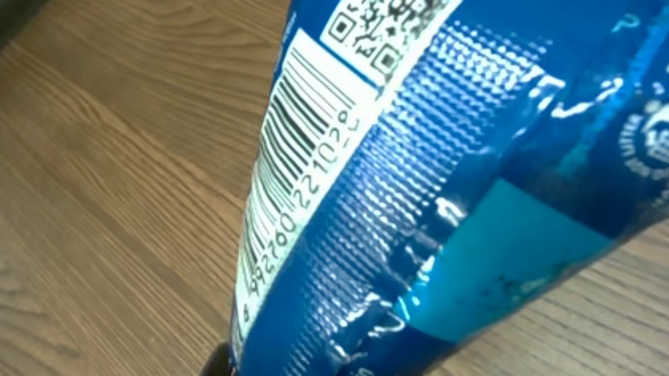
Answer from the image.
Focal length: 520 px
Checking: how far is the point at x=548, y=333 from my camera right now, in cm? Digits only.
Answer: 30.7
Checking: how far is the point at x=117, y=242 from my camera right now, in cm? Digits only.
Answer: 39.0
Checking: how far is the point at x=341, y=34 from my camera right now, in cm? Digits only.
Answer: 6.3
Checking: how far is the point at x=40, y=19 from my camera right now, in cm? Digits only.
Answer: 51.0
